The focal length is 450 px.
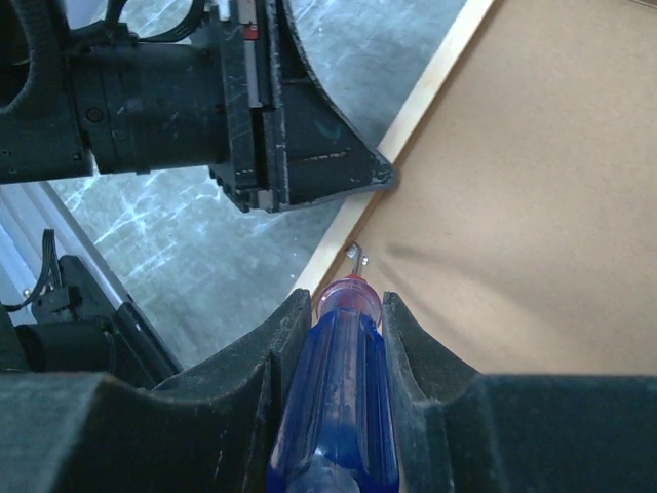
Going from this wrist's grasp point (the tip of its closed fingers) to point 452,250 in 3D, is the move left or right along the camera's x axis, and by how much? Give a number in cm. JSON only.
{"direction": "right", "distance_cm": 6.6}

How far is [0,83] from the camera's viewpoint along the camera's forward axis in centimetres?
17.3

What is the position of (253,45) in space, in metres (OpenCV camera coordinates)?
(-0.033, -0.087, 0.196)

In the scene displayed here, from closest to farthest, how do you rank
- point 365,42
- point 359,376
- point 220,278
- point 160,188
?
point 359,376
point 365,42
point 220,278
point 160,188

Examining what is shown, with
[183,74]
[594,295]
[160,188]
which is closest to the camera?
[183,74]

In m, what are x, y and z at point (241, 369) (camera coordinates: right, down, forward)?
(-0.016, 0.022, 0.083)

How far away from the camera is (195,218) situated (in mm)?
366

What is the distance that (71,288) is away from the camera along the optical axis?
408 mm

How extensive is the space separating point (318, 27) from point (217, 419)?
33.2 cm

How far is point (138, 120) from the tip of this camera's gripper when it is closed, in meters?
0.119

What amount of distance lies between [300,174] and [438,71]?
106 mm

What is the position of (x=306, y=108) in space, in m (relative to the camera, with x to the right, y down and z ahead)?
(-0.011, -0.071, 0.229)

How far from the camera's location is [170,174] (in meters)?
0.385

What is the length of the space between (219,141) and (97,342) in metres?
0.233

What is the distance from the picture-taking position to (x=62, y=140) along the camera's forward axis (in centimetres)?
18.5

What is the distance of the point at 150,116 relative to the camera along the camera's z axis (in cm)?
19.3

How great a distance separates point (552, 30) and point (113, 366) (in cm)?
38.7

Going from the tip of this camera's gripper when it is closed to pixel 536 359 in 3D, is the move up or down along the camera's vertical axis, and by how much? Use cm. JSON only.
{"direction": "down", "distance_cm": 4.2}

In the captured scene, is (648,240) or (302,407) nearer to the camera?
(302,407)

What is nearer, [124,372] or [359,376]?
[359,376]

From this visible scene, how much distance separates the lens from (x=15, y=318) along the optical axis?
442mm

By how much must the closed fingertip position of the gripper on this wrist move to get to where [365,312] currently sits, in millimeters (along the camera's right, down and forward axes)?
(5, 3, -10)

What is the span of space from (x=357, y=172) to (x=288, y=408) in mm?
181

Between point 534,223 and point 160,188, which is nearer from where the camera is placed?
point 534,223

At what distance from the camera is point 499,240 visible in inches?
9.55

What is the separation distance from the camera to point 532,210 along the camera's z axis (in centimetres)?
23.6

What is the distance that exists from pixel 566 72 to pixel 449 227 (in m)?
0.107
